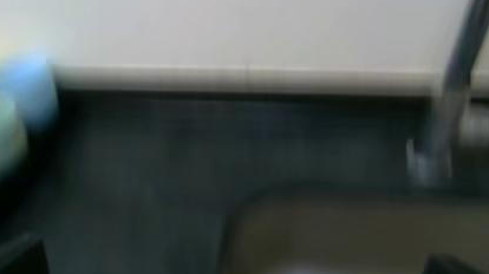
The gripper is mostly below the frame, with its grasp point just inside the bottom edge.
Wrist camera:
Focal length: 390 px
Q: Determine the left-right offset of the faucet seen at (471,43) from the fingertips. Give it in cm.
A: 21.1 cm right
Q: Along the tool's pointing axis, how far past the tip is the faucet seen at (471,43), in cm?
A: ~27.9 cm
